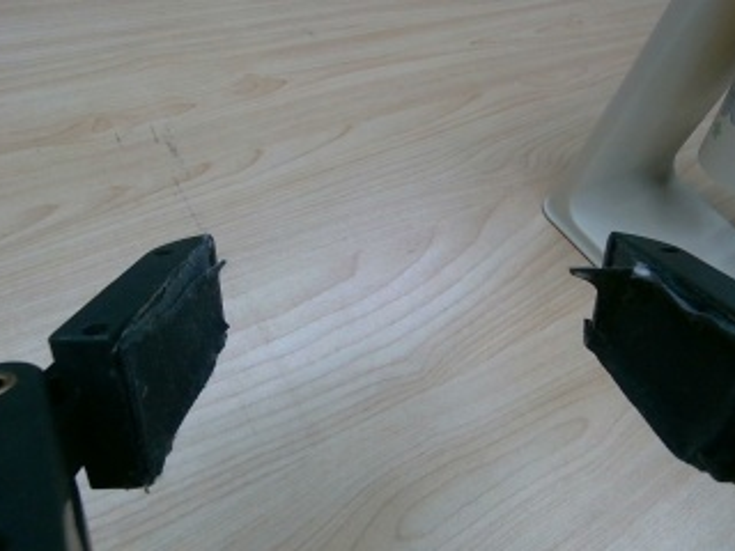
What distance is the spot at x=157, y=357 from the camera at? 7.9 cm
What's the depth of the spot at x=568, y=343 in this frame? 25.6 cm
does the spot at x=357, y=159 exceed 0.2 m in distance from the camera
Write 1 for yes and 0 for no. 1
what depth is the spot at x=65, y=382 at 7.1 cm
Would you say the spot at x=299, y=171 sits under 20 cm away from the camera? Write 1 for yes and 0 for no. 0
